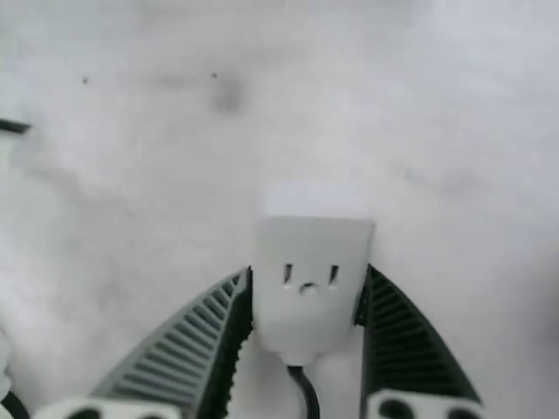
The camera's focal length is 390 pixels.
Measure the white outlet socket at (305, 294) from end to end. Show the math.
Actual size ≈ 5.5 cm
Edges: (296, 364), (321, 184)
Size in the image = √((321 - 296)² + (364 - 184)²) = 182 px
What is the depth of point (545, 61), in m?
0.11
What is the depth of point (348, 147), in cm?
12.3
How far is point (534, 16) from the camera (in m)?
0.11
